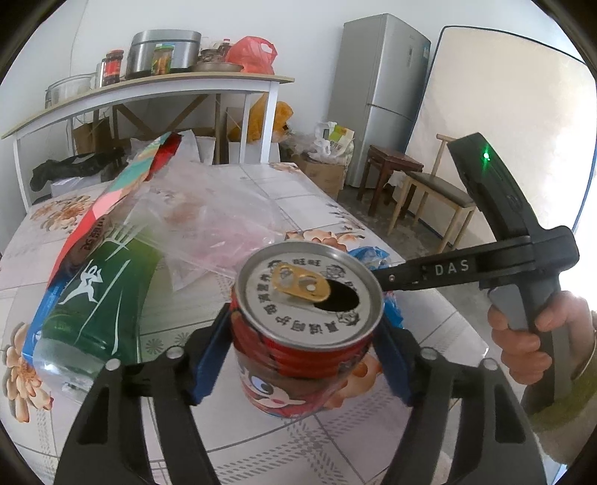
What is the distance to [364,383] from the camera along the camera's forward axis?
0.141m

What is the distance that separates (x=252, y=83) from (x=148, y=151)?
0.667 meters

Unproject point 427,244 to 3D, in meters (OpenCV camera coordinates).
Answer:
(0.834, -0.051, 1.326)

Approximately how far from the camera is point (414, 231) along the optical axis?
143.6 centimetres

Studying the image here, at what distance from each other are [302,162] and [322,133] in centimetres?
71.8

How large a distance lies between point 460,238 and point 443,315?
1340mm

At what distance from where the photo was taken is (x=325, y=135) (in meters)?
1.832

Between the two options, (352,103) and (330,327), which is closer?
(330,327)

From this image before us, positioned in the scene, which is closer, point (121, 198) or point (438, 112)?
point (121, 198)

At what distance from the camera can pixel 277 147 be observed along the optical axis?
1.528 meters

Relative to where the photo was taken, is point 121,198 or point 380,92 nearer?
point 121,198

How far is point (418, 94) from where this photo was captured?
139.6 cm

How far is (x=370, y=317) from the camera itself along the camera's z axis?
3.45 inches

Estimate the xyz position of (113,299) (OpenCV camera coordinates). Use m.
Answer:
(-0.107, 0.027, 0.100)

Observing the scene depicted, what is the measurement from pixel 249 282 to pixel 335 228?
23.1 centimetres

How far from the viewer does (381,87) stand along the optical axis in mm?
1326

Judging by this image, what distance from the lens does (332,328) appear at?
8.1 centimetres

